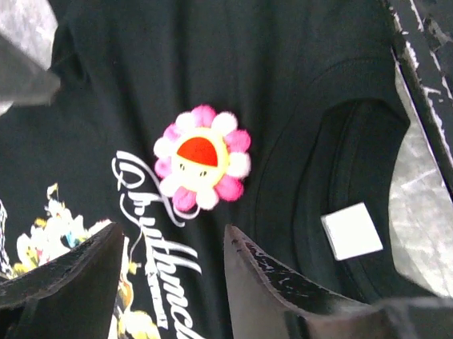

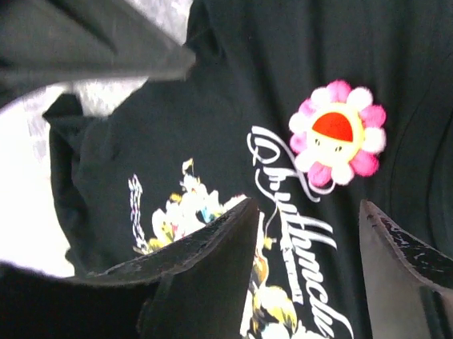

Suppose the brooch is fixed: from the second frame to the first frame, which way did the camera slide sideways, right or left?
Right
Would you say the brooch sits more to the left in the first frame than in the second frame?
Yes
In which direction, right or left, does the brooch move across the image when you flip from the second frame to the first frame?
Left
